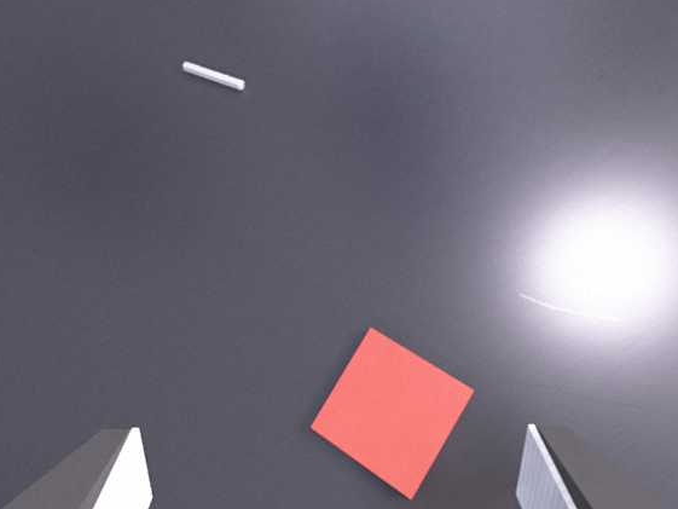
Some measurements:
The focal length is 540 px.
Of the spot at x=172, y=287 and the tile near x=392, y=411, the one nearer the lens is the tile near x=392, y=411.
The distance of the tile near x=392, y=411 from the spot at x=461, y=172 is about 0.102 meters.
Seen from the camera, the spot at x=636, y=99 lies at a depth of 0.218 meters.
A straight line from the spot at x=301, y=284 to the spot at x=404, y=354 would be 0.054 meters long.
The real-world distance between the spot at x=636, y=99 and the spot at x=293, y=492 is approximately 0.207 meters.
The picture puts the spot at x=293, y=492 at a depth of 0.209 meters.
